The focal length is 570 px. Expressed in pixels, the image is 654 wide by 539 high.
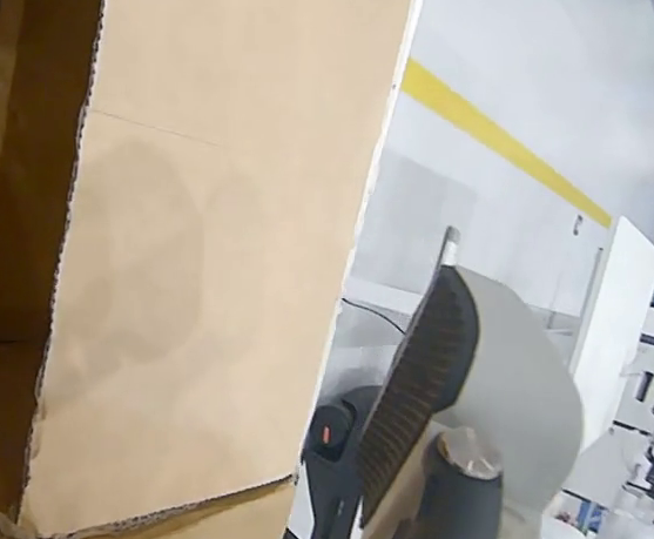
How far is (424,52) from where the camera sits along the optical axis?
1.80 meters

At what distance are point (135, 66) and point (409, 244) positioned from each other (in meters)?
1.85

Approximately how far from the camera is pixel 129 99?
0.438ft

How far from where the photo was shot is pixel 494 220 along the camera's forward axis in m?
2.52

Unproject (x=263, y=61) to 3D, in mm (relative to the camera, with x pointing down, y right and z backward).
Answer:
(-59, -19, -168)

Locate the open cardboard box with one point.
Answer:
(244, 99)

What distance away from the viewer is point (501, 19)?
2219 mm

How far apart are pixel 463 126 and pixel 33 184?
200.2 centimetres

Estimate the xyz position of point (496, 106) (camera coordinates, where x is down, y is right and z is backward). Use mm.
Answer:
(-584, 614, -2327)

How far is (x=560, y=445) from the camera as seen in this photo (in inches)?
3.66

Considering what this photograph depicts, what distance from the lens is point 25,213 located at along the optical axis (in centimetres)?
26.3

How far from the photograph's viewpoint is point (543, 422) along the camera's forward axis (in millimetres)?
93

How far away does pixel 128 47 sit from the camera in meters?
0.13
